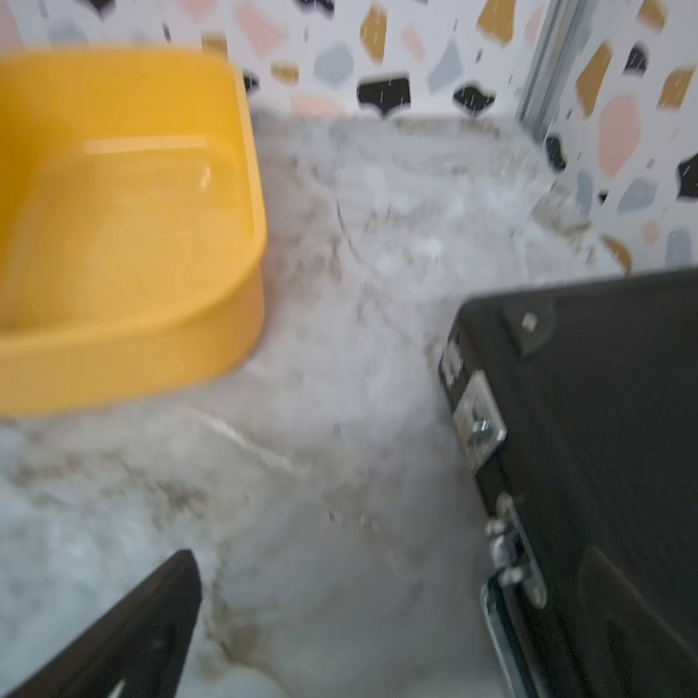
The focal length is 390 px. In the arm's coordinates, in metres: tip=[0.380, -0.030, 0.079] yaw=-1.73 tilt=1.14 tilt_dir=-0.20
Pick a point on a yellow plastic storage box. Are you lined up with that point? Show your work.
Yellow plastic storage box: pixel (53, 234)
Where the gripper would land if lowered vertically: (376, 613)
Gap right in the image: about -0.205 m
Gap up in the image: about 0.179 m
Image right, in the arm's axes = (cos(yaw), sin(yaw)) = (cos(-1.73), sin(-1.73)) = (-0.159, -0.987)
Image up, in the arm's axes = (-sin(yaw), cos(yaw)) = (0.987, -0.159)
Move = gap right * image right + gap up * image up = -0.205 * (-0.159, -0.987) + 0.179 * (0.987, -0.159) = (0.209, 0.174) m
New position = tip + move = (0.380, -0.030) + (0.209, 0.174) = (0.589, 0.144) m
Distance to move = sqrt(0.209^2 + 0.174^2) = 0.272 m
Lined up (within 0.02 m)? 0.272 >= 0.02, so no
